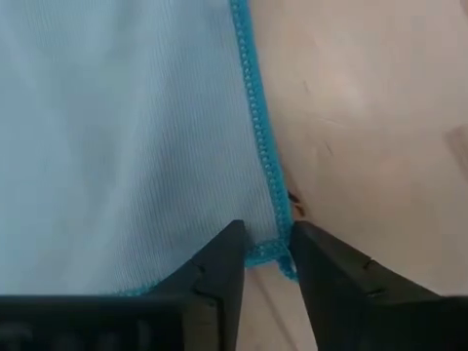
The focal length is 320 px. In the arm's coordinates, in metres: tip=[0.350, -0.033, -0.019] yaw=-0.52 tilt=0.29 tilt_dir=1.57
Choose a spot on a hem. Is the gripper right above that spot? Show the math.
Hem: pixel (263, 166)
Where the gripper would land: (270, 231)
Error right in the picture ~ -0.002 m
Error up in the picture ~ 0.023 m
Picture right, in the arm's axes = (cos(yaw), sin(yaw)) = (cos(-0.52), sin(-0.52)) = (0.868, -0.497)
Picture up, in the arm's axes = (-sin(yaw), cos(yaw)) = (0.497, 0.868)
Move = error right * picture right + error up * picture up = -0.002 * (0.868, -0.497) + 0.023 * (0.497, 0.868) = (0.010, 0.021) m
Goal = tip + move = (0.350, -0.033) + (0.010, 0.021) = (0.360, -0.012) m
Length of the move = sqrt(0.010**2 + 0.021**2) = 0.023 m
Lined up (within 0.02 m)? 0.023 >= 0.02, so no
